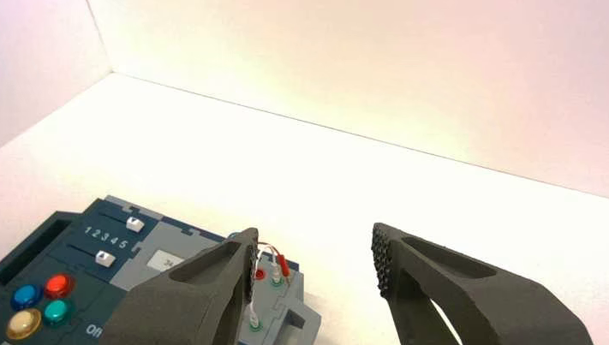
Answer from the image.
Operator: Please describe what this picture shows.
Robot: A dark blue and grey panel with coloured buttons, printed numerals and small wires rests on a bright white surface, with two dark gripper fingers in the foreground.
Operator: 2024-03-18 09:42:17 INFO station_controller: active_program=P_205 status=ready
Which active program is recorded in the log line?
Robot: The active program recorded is P_205.
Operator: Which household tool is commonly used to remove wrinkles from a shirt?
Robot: A clothes iron.
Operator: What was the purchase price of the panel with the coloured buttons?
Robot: The photo cannot show that.
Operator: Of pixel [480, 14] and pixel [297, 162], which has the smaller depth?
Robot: Pixel [480, 14]
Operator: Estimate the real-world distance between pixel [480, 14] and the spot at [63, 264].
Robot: Roughly 651 millimeters
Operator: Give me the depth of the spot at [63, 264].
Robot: Roughly 431 millimeters
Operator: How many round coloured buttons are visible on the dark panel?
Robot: Four.
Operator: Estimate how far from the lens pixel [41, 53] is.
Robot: Roughly 745 millimeters
